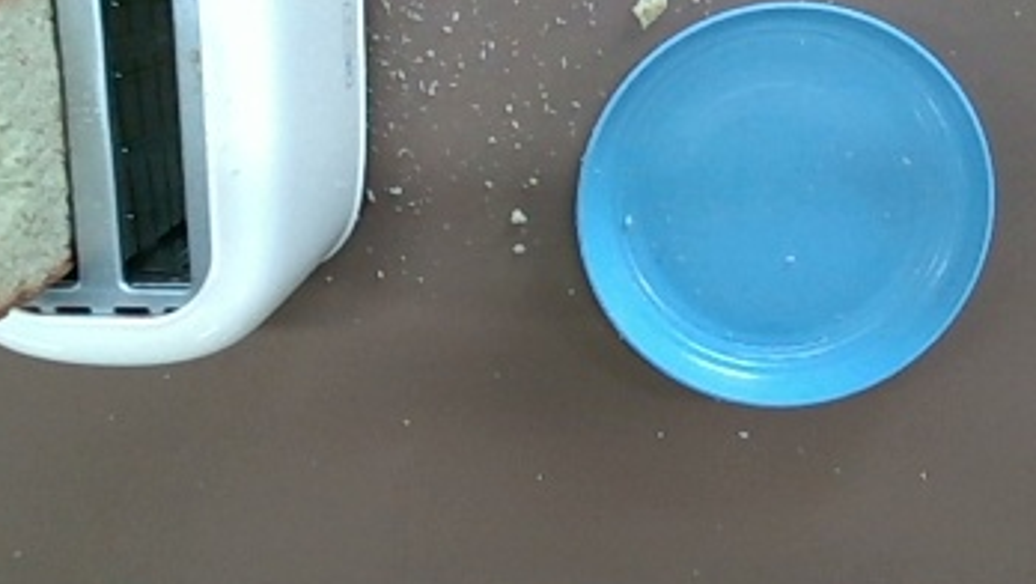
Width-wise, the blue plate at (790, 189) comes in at 19.6 cm.
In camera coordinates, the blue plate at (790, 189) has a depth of 56.2 cm.
